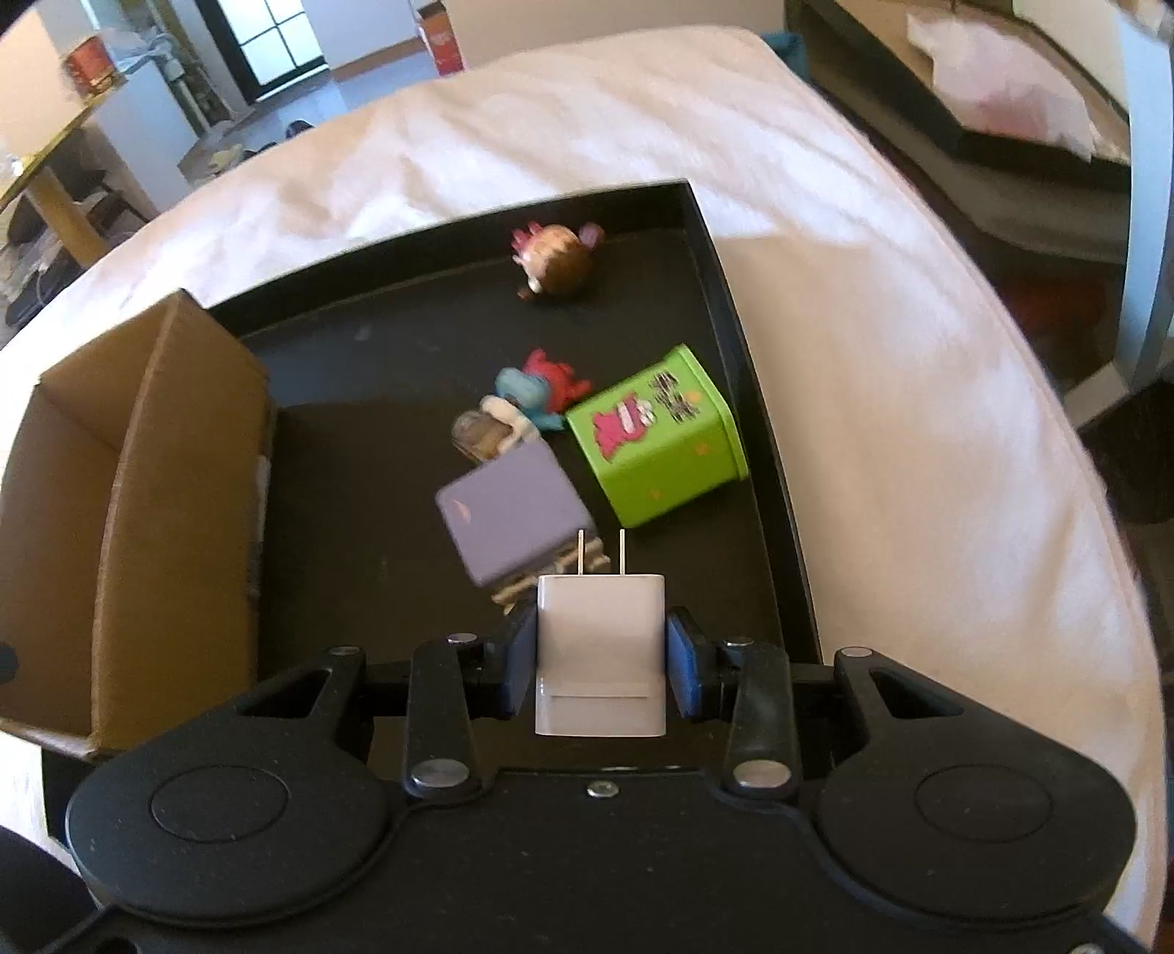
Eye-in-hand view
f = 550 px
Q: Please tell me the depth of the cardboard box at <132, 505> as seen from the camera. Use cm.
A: 14.7 centimeters
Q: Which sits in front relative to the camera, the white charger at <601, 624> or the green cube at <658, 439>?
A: the white charger
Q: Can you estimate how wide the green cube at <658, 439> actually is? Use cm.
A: 4.9 centimeters
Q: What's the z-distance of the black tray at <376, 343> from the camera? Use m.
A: 0.279 meters
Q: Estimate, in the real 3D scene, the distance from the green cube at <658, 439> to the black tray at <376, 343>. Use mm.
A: 186 millimeters
